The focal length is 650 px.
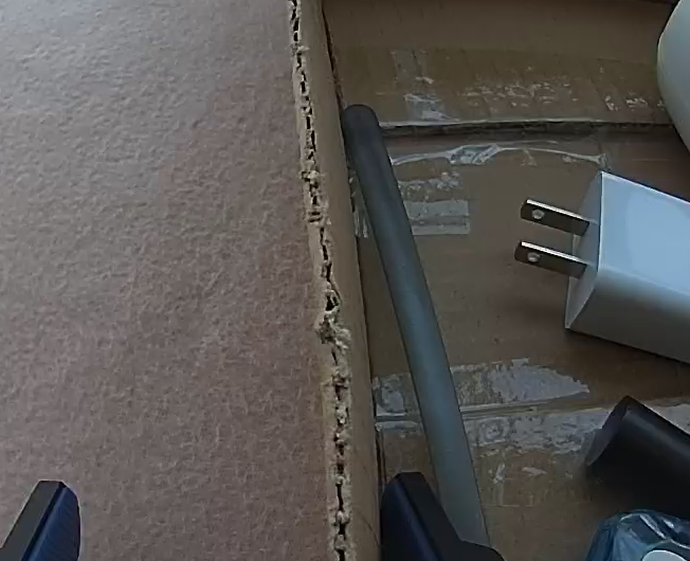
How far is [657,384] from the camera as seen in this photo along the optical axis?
14.1cm

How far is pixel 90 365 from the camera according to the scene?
144 millimetres

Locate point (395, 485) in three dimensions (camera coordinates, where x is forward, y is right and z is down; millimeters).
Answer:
(107, 9, 34)

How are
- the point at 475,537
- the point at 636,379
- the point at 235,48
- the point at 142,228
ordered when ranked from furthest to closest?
the point at 235,48
the point at 142,228
the point at 636,379
the point at 475,537

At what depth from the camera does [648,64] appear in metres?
0.205

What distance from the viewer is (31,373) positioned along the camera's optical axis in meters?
0.142

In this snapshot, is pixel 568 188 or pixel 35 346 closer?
pixel 35 346

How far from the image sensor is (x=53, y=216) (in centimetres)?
16.7

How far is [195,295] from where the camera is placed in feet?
0.509

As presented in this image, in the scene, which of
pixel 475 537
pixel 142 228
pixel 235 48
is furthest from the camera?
pixel 235 48

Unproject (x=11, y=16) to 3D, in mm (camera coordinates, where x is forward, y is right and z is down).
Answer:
(222, -129, -110)

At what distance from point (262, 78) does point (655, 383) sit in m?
0.144

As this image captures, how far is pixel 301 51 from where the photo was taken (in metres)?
0.111

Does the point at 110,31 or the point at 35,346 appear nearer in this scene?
the point at 35,346

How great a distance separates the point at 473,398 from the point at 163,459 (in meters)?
0.069

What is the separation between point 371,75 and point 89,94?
0.297 feet

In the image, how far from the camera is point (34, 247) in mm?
162

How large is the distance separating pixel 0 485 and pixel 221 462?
0.052 m

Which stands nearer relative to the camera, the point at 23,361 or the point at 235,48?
the point at 23,361

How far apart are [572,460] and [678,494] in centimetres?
2.6

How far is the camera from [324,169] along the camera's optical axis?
100 mm

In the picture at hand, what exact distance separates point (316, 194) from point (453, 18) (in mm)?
147

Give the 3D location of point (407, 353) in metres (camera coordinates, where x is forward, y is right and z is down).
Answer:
(0.143, 0.014, 0.016)
